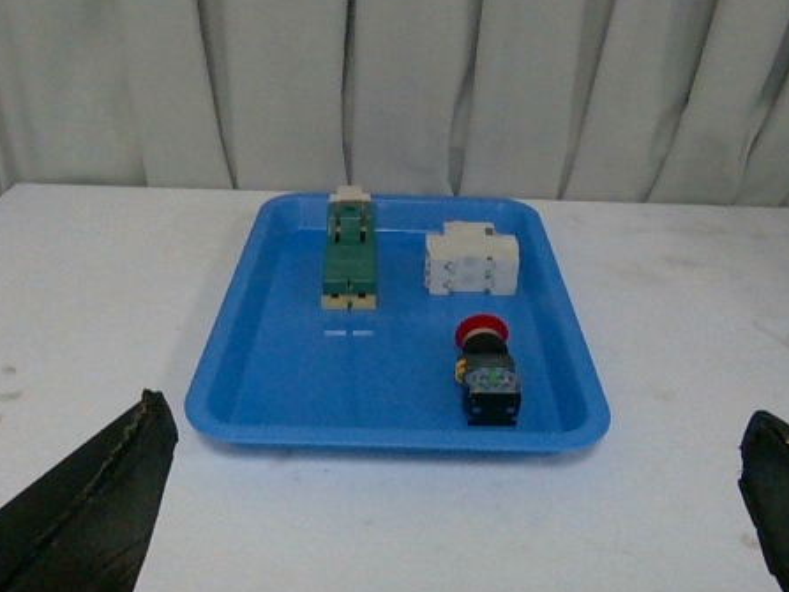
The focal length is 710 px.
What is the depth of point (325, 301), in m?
0.570
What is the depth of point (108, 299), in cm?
58.3
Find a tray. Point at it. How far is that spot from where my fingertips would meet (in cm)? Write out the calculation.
Where the fingertips would meet: pixel (444, 404), depth ≈ 10.2 cm
Tray: pixel (332, 371), depth ≈ 50.8 cm
Forward = object depth - fingertip depth = 50.8 - 10.2 = 40.6 cm
Right of the fingertips ≈ -4.5 cm
Down from the fingertips ≈ 6.2 cm
Straight-line distance = sqrt(forward^2 + right^2 + down^2) = sqrt(40.6^2 + (-4.5)^2 + 6.2^2) = 41.3 cm
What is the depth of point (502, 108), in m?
0.685
